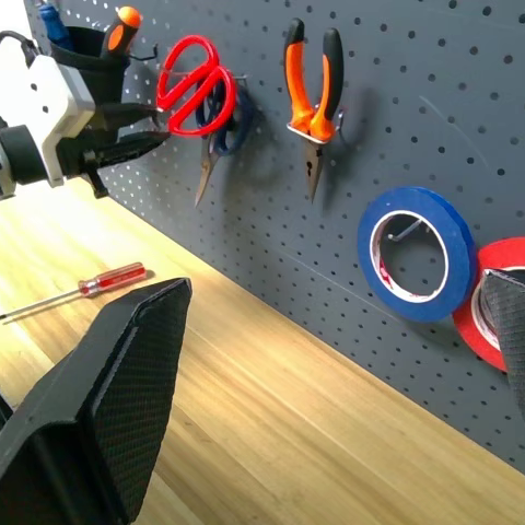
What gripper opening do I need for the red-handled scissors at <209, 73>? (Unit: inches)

2.7

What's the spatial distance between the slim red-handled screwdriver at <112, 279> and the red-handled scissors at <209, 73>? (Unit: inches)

12.0

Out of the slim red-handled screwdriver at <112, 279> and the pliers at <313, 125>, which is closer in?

pliers

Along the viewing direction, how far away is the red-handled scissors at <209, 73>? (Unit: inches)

15.4

